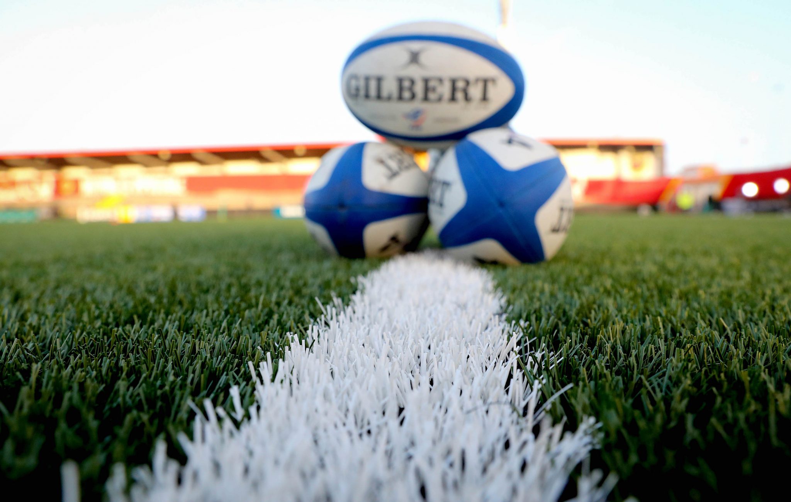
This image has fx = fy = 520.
| the top rugby ball at 431,84 actual length | 29.1 cm. |
| width of the rugby ball with blue star at 501,198 in scene | 18.8 cm. |
| the rugby ball with blue star at 501,198 to the top rugby ball at 431,84 dist | 23.1 cm. |
